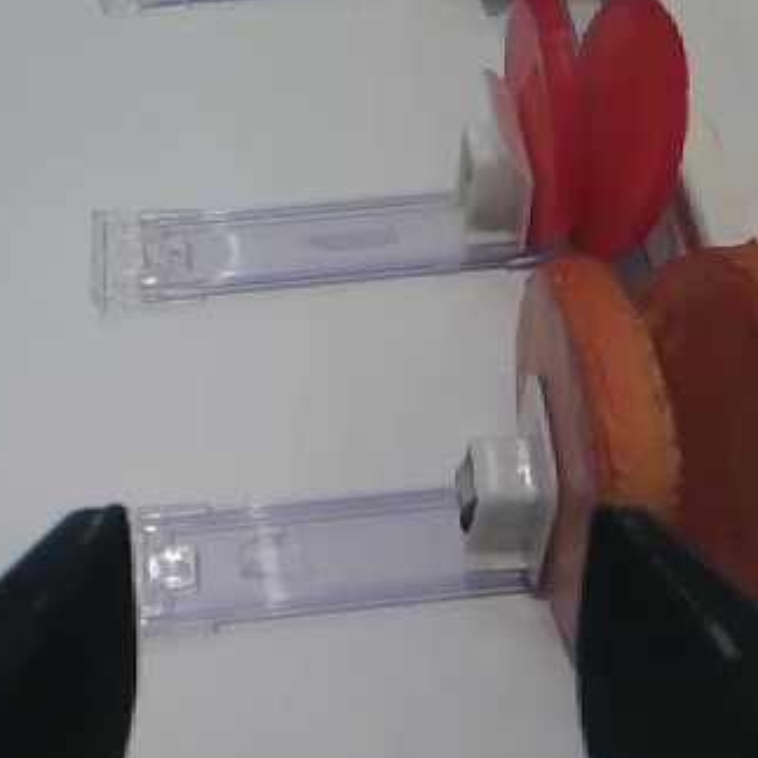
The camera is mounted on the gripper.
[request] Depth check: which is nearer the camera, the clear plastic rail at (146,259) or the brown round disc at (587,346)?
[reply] The brown round disc
